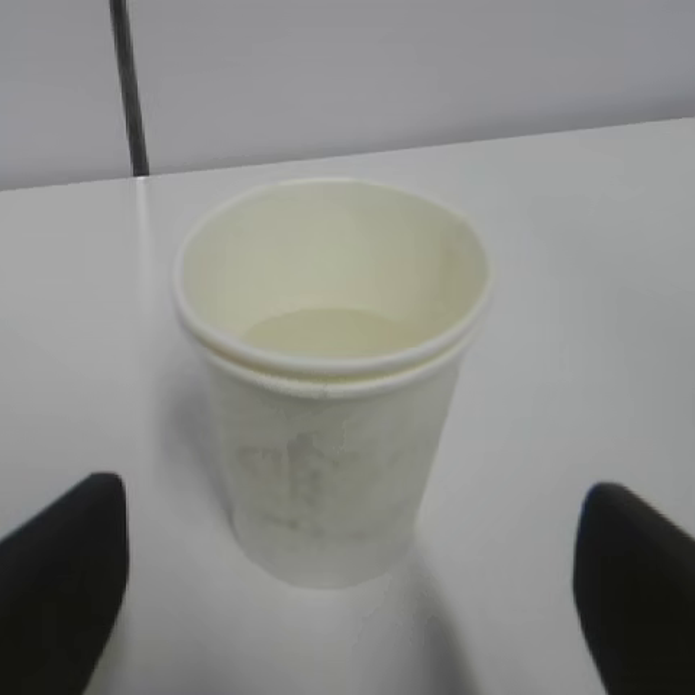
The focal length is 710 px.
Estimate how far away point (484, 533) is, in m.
0.196
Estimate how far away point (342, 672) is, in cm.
16.3
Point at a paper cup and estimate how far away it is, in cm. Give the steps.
Location: (332, 296)
Edge pixels: (245, 551), (363, 183)
Size in pixels = sqrt((363 - 245)**2 + (551 - 183)**2) = 386 px
True size ~ 10.0 cm
Distance = focal length * true size / size in pixels = 710 * 10.0 / 386 = 18.4 cm
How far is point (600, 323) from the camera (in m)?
0.278
